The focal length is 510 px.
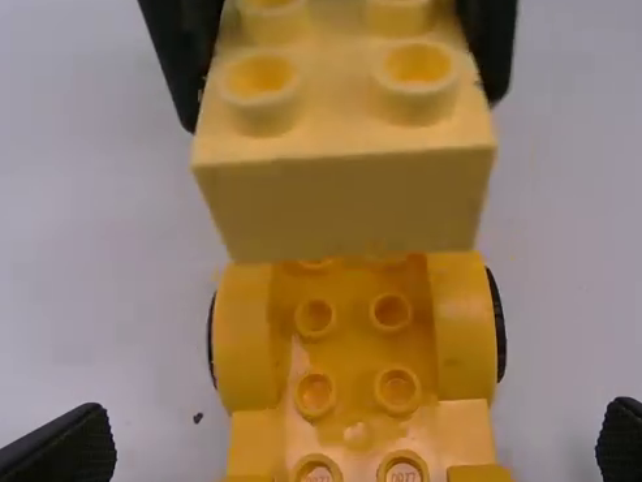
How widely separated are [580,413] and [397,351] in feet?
0.156

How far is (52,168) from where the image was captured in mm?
176

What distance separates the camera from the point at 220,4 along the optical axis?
0.225ft

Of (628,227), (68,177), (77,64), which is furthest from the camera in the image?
(77,64)

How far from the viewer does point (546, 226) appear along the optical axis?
0.139 m

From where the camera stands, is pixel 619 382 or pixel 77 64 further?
pixel 77 64

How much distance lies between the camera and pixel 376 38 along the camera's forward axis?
0.200ft

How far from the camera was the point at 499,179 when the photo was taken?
0.490ft

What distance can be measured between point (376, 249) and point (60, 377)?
4.24 inches

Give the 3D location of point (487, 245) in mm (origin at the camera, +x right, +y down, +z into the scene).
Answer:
(46, 1, 138)

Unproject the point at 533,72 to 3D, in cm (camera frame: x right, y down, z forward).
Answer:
(7.4, -5.9, 17.2)

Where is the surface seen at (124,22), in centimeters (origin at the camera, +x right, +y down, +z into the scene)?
(-8.2, -9.1, 21.7)

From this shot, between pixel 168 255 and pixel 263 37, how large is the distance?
3.94 inches

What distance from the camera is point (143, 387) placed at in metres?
0.130

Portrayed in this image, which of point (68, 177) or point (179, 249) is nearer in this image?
point (179, 249)

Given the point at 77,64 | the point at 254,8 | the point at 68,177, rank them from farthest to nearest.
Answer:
the point at 77,64, the point at 68,177, the point at 254,8

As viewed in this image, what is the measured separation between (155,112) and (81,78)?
0.040m

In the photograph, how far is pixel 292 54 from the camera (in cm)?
6.1

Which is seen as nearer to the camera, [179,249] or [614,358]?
[614,358]

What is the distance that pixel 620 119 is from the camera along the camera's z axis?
0.156 m

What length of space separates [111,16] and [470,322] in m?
0.205

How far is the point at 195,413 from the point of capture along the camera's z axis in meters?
0.125

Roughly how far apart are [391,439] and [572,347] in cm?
5.6
